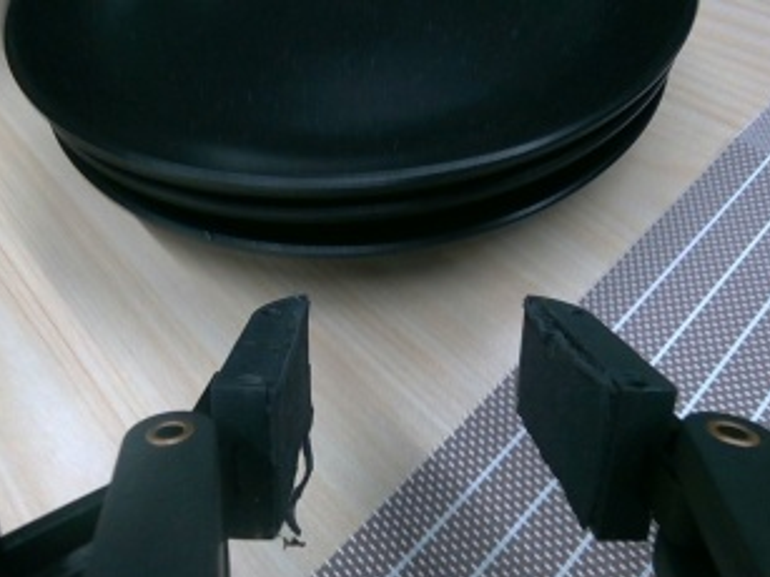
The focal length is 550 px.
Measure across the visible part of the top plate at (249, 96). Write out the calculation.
Actual size ~ 15.6 cm
Edge pixels: (28, 97), (638, 97)
Apparent size = 638 - 28 = 610 px
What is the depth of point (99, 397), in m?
0.148
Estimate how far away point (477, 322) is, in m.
0.154
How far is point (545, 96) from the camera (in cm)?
17.5
